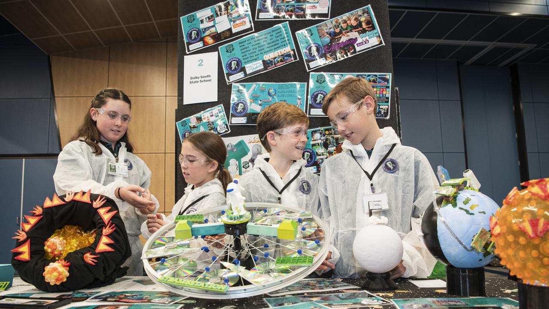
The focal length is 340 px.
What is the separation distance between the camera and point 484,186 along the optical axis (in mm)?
6746

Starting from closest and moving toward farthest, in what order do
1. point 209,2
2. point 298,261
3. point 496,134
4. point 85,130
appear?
1. point 298,261
2. point 85,130
3. point 209,2
4. point 496,134

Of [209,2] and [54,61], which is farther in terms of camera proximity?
[54,61]

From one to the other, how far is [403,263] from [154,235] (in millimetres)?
1057

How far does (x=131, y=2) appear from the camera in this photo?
4.44 meters

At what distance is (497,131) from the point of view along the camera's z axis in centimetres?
695

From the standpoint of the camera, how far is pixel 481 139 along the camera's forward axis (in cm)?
686

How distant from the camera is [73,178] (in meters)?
1.93

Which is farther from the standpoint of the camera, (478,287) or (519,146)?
(519,146)

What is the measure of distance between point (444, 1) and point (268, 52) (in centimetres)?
389

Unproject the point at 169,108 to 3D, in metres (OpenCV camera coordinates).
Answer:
(-1.71, -0.75, 5.51)

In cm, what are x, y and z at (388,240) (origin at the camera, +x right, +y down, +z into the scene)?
(41, 31, 121)

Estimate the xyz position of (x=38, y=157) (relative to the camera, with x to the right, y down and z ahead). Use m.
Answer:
(-3.83, 0.05, 5.50)

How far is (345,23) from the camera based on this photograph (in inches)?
99.9

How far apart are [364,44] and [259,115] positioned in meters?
1.03

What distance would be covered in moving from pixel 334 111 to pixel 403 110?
5.24 m

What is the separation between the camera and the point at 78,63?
555 cm

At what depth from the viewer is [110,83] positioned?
18.3ft

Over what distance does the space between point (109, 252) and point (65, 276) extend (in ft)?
0.53

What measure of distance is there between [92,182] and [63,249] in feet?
1.90

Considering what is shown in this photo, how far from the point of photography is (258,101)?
2.46 m

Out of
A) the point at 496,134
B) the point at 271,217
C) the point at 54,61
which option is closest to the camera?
the point at 271,217

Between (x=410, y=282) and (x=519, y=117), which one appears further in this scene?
(x=519, y=117)
